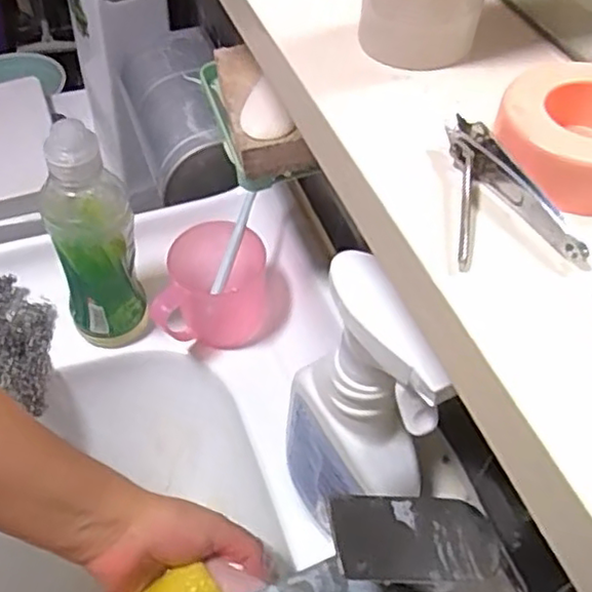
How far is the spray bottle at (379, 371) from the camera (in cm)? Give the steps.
Edges: (392, 287), (317, 523)
Real span ≈ 15.3 cm
Span in pixels = √((392 - 317)² + (523 - 287)²) = 248 px
Focal length ≈ 670 px
Distance = focal length · real span / span in pixels = 670 · 15.3 / 248 = 41.3 cm
